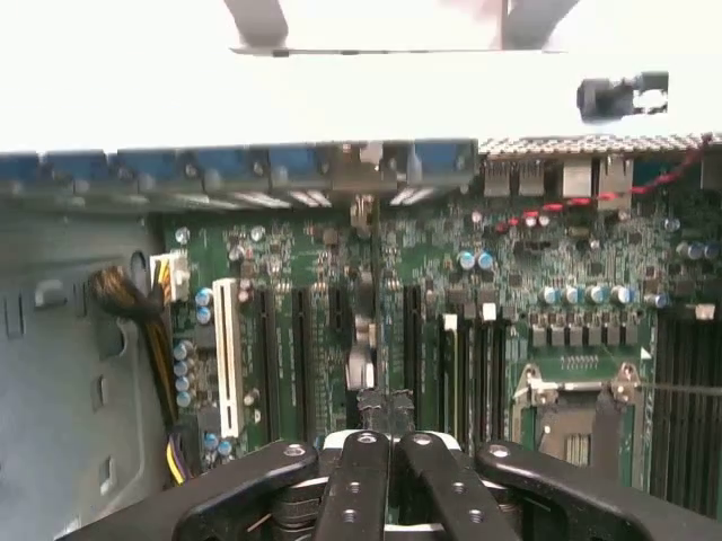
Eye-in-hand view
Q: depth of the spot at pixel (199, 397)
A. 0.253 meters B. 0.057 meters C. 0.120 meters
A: A
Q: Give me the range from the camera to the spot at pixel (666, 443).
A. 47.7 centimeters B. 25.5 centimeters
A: B
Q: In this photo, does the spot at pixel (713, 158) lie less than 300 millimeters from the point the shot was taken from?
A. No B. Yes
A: B
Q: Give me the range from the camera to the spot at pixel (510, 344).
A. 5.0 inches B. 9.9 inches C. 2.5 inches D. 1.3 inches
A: B
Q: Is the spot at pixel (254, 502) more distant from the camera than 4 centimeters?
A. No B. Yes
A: B
